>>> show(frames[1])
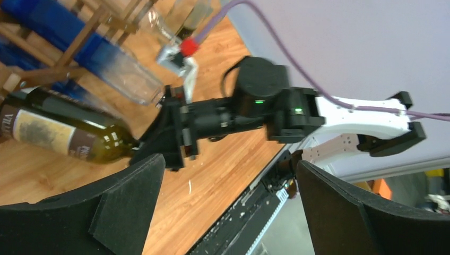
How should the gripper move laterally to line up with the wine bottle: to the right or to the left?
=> left
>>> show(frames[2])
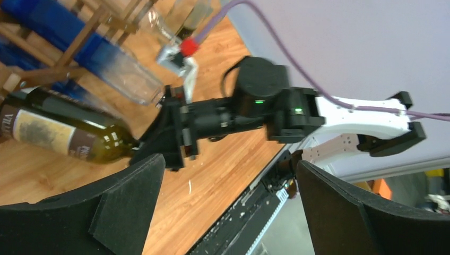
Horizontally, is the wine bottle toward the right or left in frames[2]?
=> left
